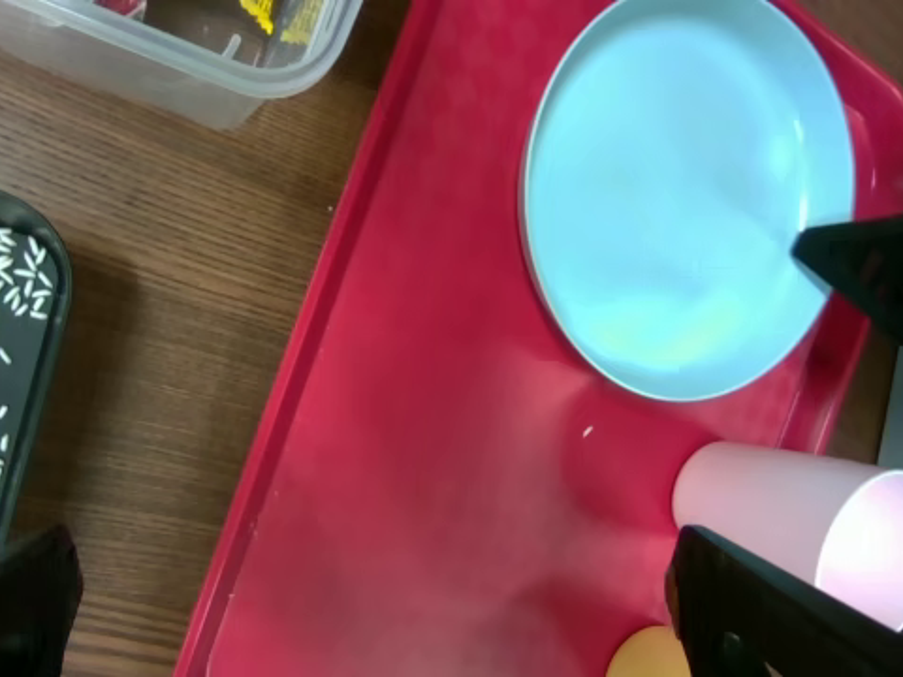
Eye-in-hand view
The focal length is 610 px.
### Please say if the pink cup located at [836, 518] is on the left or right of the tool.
Right, I think.

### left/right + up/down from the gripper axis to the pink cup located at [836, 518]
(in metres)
Shift 0.177 m right and 0.093 m down.

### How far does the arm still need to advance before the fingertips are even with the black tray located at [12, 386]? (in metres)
Something like 0.110 m.

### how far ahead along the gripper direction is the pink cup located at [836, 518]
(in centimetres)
About 10.9 cm.

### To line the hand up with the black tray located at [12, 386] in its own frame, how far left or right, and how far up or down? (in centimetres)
Shift 12.6 cm left and 3.5 cm down.

